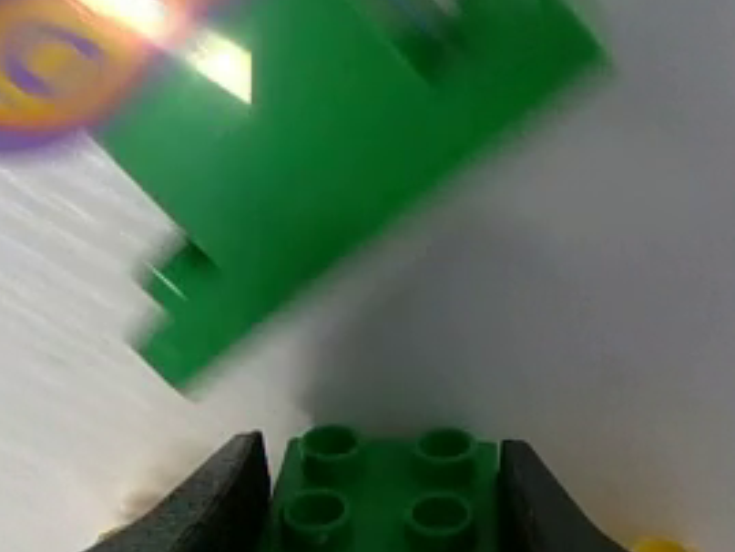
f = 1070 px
Please estimate how far the point at <717, 550> lies from the point at <498, 427>.
a. 2.6 cm b. 4.1 cm
Answer: b. 4.1 cm
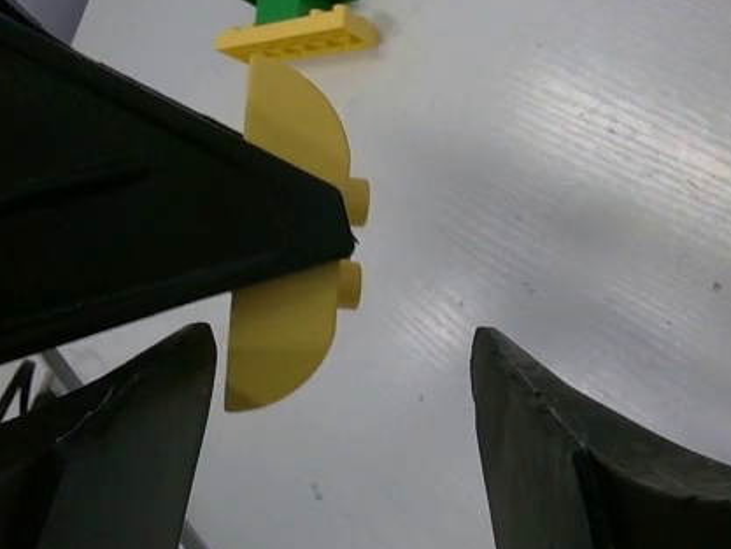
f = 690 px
Please estimate how far the point at <397, 379> lies from the point at <200, 123>.
a. 43.5 cm b. 25.2 cm
Answer: b. 25.2 cm
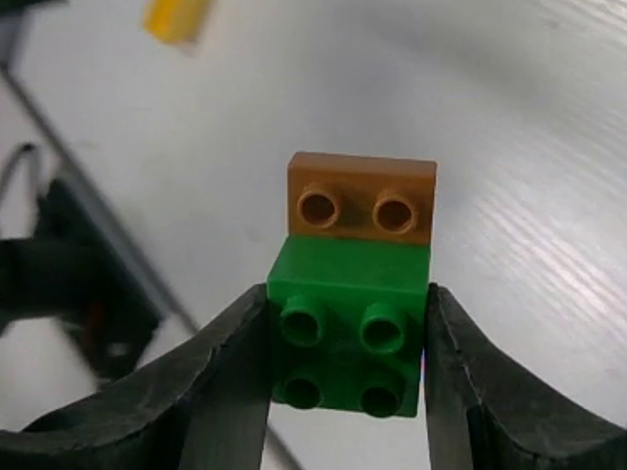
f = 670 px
Please estimate how far the point at <70, 284> lies from the point at <477, 230>.
a. 16.7 cm b. 8.5 cm c. 33.1 cm d. 65.6 cm
Answer: c. 33.1 cm
